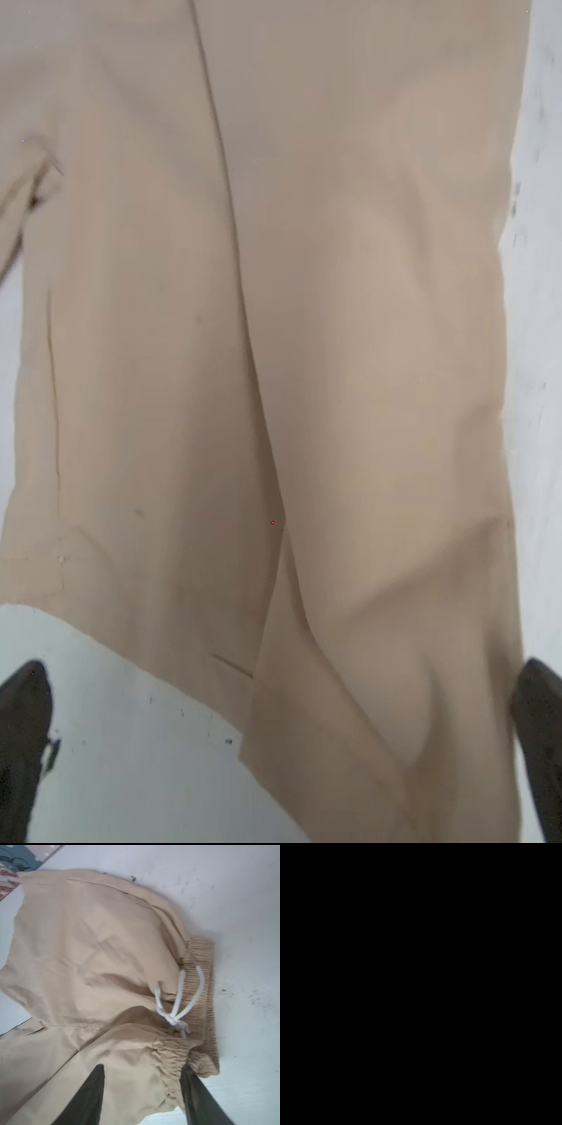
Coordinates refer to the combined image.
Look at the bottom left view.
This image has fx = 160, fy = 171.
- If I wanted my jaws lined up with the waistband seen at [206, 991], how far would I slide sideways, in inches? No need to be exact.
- 3in to the right
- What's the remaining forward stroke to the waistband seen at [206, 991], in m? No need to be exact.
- 0.12m
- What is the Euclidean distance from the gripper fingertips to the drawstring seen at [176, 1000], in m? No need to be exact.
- 0.11m
